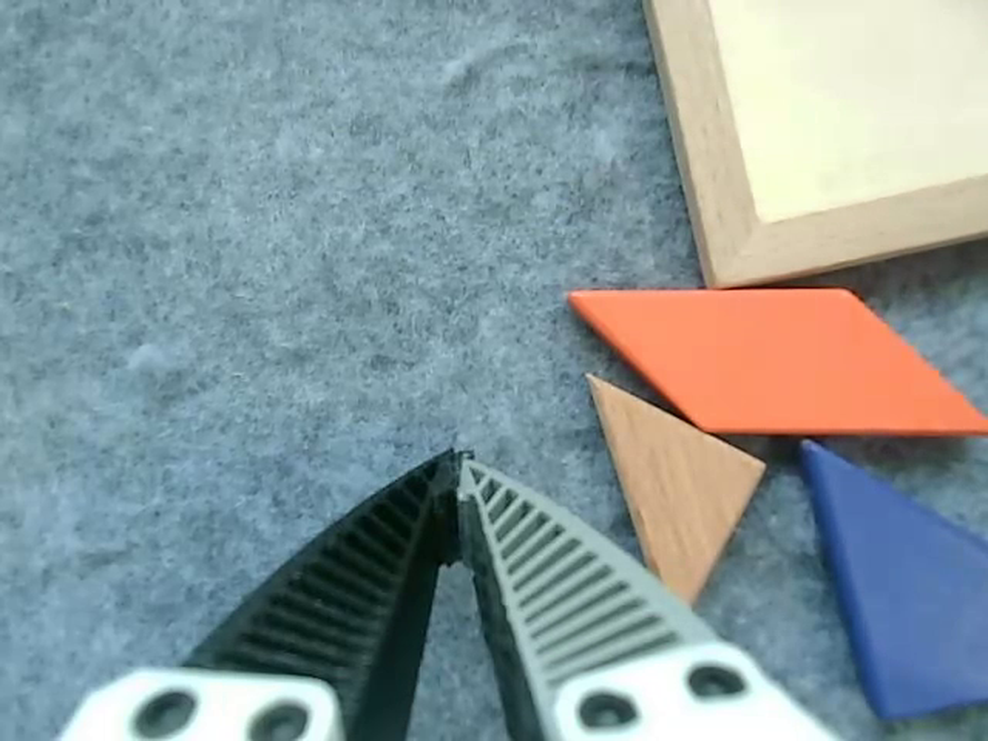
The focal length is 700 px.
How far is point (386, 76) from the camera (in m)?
0.141
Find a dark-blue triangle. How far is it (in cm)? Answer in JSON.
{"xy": [911, 571], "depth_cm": 11.4}
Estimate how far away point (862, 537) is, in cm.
11.6
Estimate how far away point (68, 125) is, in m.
0.150
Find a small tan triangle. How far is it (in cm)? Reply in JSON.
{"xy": [687, 482], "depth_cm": 12.0}
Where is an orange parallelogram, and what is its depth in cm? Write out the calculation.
Position in the image: (774, 362)
Edge pixels: (777, 432), (779, 289)
Apparent size = sqrt((779 - 777)^2 + (432 - 289)^2) = 143 px
Actual size: about 2.5 cm
Depth = focal length * actual size / apparent size = 700 * 2.5 / 143 = 12.2 cm
